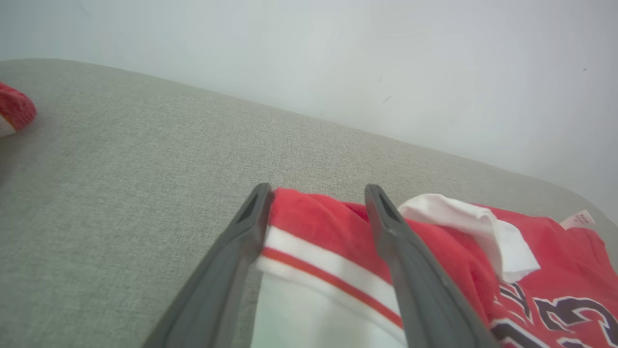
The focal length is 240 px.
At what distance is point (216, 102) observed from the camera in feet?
0.953

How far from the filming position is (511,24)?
0.406 metres

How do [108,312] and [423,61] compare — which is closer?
[108,312]

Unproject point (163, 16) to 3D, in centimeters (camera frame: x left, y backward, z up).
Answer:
(24.5, -38.7, 25.6)

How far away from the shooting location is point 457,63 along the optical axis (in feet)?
1.474

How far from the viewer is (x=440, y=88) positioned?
0.481 meters

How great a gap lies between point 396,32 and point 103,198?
47.1 cm

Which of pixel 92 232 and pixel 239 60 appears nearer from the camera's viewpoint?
pixel 92 232

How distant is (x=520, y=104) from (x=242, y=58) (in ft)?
1.982

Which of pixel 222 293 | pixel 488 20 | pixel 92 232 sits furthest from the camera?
pixel 488 20

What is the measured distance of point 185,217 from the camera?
0.527 ft

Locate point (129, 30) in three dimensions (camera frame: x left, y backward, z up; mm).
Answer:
(315, -399, 241)

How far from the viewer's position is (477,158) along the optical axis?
60.7cm

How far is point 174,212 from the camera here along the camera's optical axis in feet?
0.528

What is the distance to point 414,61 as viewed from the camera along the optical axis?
446 mm

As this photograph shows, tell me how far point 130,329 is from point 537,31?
682mm

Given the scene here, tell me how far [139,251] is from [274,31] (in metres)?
0.397
